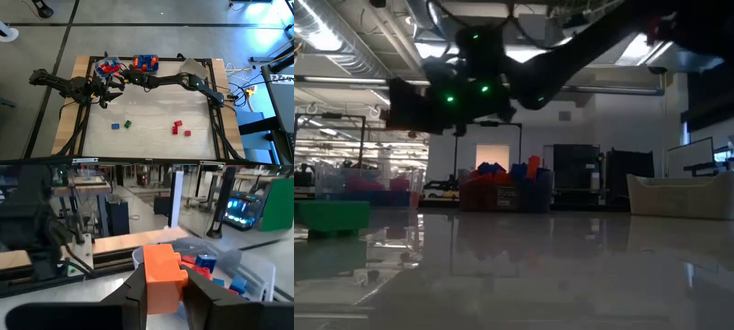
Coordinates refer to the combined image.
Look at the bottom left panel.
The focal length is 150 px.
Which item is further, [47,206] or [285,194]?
[285,194]

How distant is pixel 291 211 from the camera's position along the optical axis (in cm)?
240.5

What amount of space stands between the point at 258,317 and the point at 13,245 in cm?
30.2

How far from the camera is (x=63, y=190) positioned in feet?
4.289

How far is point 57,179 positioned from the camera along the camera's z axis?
1.412 m

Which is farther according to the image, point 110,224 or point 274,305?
point 110,224

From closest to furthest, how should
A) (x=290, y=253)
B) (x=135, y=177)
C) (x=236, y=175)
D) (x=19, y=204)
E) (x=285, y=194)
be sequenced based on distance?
(x=19, y=204) → (x=290, y=253) → (x=285, y=194) → (x=236, y=175) → (x=135, y=177)

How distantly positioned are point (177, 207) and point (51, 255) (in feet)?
7.154

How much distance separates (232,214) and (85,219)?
250.5 centimetres

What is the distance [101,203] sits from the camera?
1523 millimetres

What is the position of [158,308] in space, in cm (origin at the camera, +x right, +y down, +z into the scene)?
(0.7, 3.6, 8.8)

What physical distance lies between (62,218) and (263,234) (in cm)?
324.4

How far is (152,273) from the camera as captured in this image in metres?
0.083

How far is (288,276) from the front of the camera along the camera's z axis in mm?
1499

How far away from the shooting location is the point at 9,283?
0.289 metres

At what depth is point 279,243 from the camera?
2.084 meters

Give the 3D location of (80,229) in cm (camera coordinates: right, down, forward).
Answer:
(-19.2, -5.1, 44.2)
